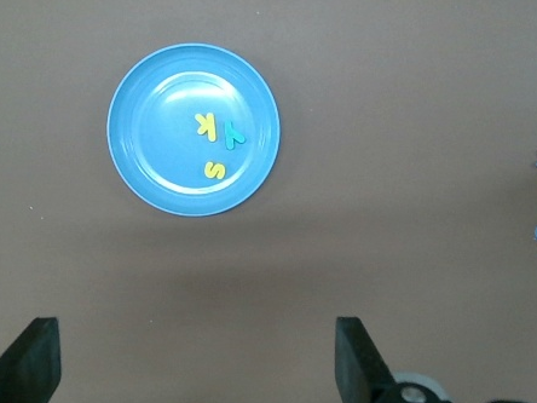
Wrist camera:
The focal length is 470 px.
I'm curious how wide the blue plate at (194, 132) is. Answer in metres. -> around 0.20 m
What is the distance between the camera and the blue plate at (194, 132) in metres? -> around 0.55 m
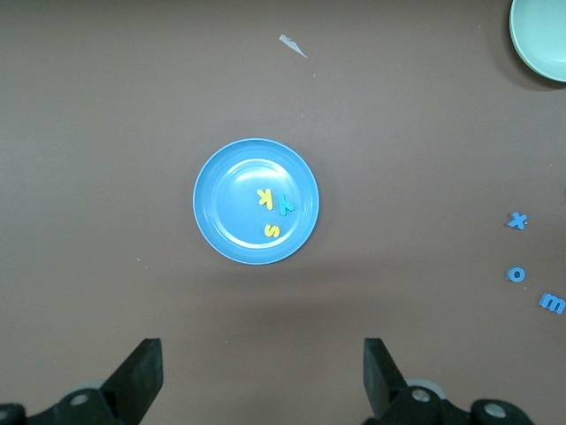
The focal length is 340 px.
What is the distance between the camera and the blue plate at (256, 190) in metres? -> around 0.55 m
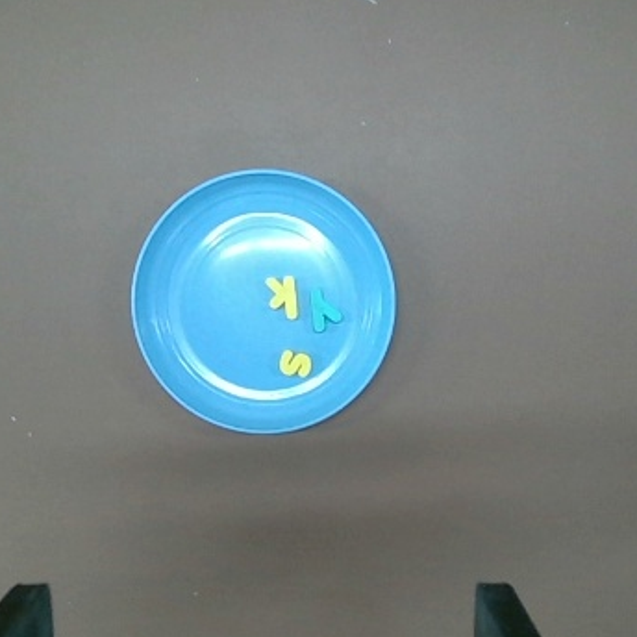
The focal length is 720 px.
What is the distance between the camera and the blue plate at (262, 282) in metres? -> around 0.55 m
